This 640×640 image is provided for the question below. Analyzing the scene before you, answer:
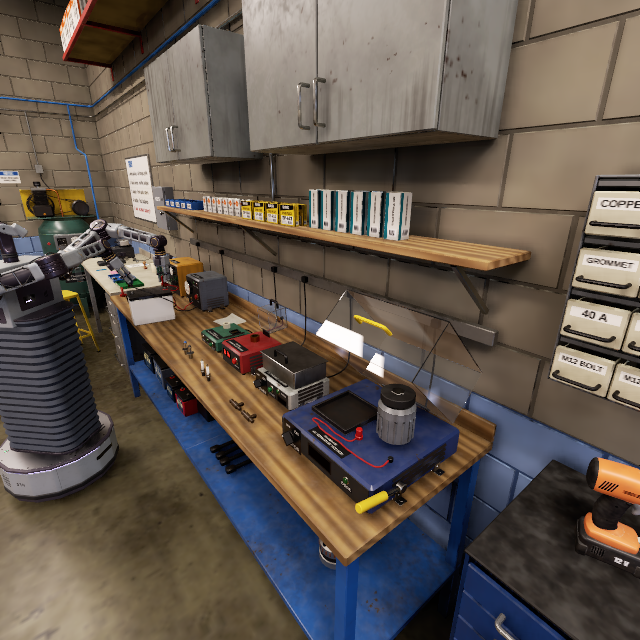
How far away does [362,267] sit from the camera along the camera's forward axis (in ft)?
5.224

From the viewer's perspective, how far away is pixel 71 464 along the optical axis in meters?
2.074

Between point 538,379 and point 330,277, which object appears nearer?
point 538,379

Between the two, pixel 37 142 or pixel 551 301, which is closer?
pixel 551 301

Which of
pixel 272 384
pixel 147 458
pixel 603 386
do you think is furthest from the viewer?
pixel 147 458

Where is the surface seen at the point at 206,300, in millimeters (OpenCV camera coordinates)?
(-759, -130, 2496)

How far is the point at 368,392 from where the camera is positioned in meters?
1.371

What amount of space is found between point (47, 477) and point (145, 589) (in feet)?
2.829

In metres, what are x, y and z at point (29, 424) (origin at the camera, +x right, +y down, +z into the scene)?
(-1.591, 0.572, 2.043)

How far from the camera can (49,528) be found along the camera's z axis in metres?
1.955

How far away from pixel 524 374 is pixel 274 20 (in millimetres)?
1402

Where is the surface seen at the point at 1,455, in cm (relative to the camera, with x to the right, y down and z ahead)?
(-179.0, 76.2, 209.7)

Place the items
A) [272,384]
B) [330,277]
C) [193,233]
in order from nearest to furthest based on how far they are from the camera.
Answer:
[272,384]
[330,277]
[193,233]

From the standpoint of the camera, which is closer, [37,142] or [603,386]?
[603,386]

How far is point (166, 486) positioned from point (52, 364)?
37.07 inches

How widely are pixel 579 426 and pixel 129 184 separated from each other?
184.32 inches

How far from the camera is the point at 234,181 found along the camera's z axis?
2320 millimetres

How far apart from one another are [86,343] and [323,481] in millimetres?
4058

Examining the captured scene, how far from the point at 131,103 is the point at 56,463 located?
3.302 m

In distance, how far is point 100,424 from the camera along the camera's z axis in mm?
2344

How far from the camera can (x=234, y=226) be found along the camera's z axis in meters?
2.461

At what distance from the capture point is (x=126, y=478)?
89.93 inches

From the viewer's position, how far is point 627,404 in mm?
789
